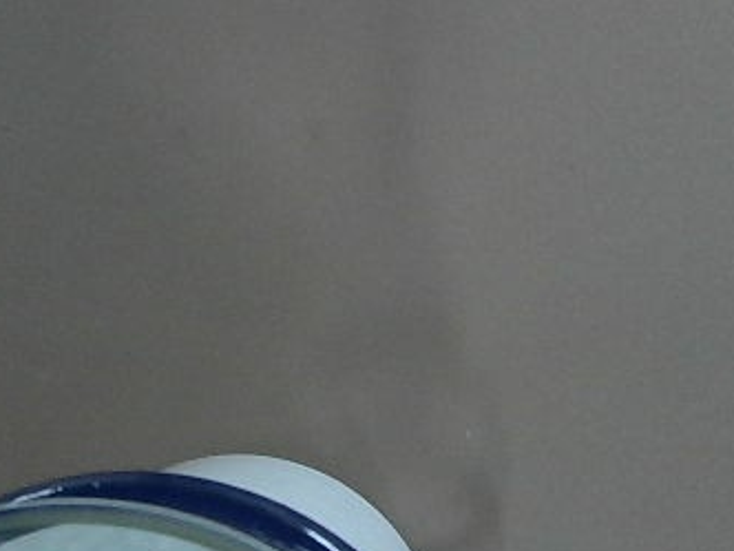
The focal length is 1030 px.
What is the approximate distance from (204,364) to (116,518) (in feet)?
0.262

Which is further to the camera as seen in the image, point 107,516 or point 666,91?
point 666,91

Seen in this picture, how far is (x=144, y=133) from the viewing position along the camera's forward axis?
0.268m

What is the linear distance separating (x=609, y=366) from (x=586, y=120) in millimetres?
63

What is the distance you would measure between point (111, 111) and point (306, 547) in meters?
0.135

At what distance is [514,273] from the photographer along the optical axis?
0.853 ft

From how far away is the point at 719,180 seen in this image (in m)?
0.259

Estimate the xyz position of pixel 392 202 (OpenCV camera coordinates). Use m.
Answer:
(0.007, -0.019, 0.263)

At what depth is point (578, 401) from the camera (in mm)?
257

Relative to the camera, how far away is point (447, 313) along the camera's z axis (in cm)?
26.0

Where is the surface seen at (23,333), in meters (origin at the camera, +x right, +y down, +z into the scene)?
(-0.088, 0.015, 0.266)

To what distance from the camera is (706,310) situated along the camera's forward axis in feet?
0.844

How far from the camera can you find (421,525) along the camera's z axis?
25.7 cm

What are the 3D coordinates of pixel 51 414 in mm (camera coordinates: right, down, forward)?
(-79, 35, 264)

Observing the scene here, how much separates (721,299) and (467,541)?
88 mm

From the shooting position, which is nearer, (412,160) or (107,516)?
(107,516)

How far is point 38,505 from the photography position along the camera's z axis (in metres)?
0.184

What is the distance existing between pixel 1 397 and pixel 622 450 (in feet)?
0.514

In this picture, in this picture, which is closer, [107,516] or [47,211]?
[107,516]

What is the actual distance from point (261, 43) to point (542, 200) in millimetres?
84

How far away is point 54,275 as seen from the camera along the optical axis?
26.6cm
